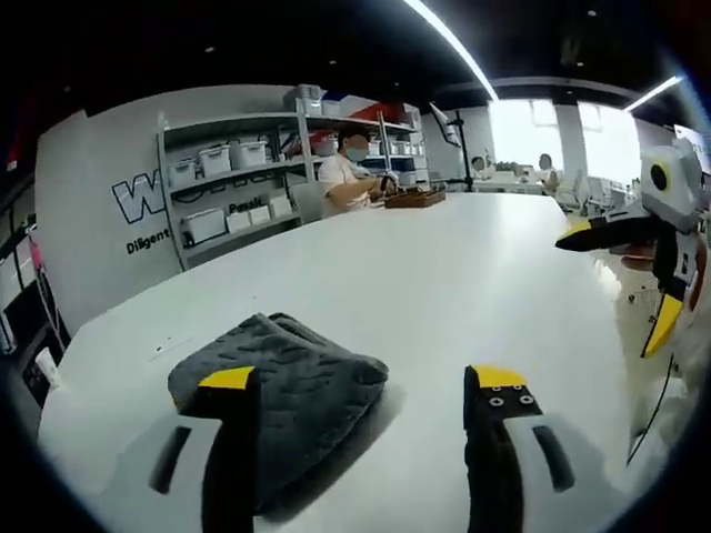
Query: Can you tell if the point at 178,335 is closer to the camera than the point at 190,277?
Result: Yes
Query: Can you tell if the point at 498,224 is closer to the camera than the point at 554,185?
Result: Yes
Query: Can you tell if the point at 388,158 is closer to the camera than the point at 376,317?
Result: No
